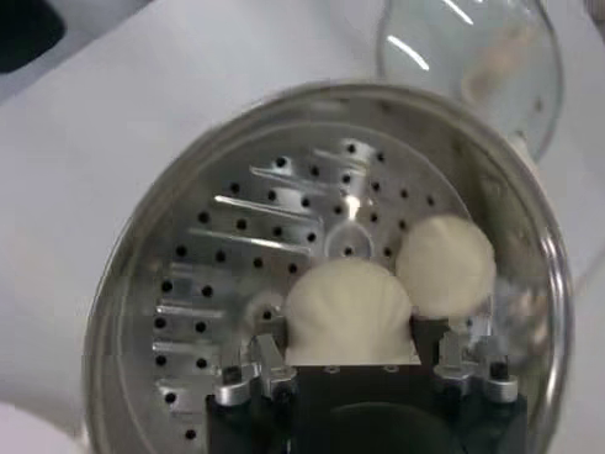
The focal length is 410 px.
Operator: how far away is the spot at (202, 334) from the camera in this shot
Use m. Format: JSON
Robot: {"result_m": 0.266}
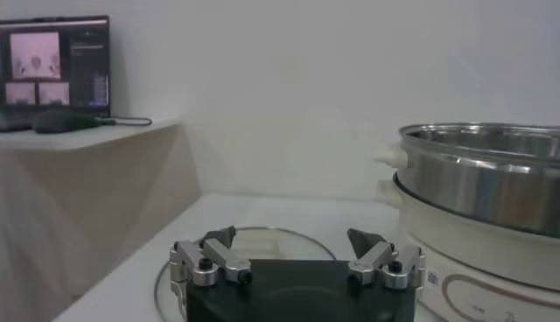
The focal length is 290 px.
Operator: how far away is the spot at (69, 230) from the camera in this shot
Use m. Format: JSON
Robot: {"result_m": 0.921}
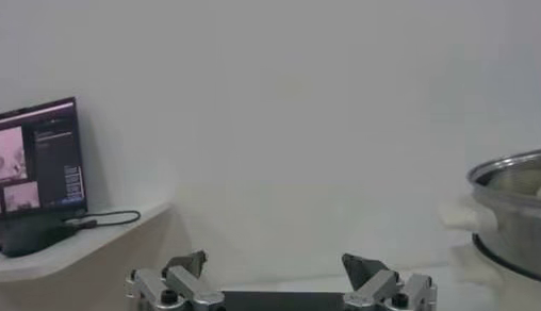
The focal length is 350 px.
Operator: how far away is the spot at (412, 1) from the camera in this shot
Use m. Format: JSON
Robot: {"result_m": 0.646}
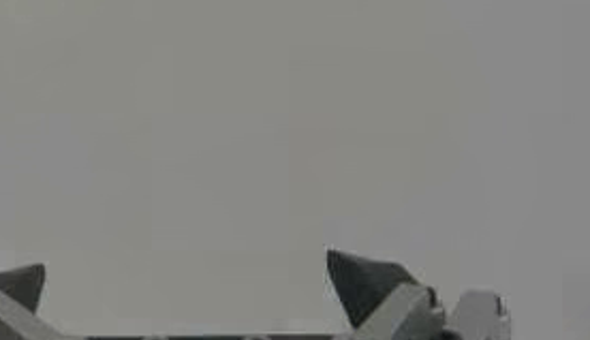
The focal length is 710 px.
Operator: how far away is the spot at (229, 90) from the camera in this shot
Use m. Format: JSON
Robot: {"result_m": 0.562}
